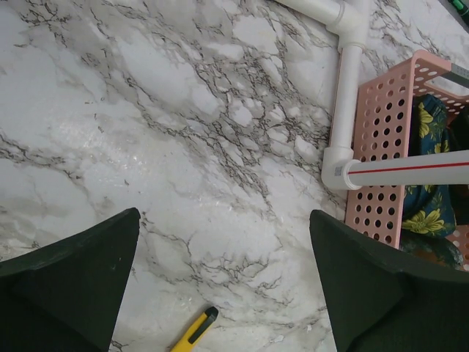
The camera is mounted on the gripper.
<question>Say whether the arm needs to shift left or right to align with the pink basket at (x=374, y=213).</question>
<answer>right</answer>
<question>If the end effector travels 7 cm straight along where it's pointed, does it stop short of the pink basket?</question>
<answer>yes</answer>
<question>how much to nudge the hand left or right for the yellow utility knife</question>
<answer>left by 2.9 cm</answer>
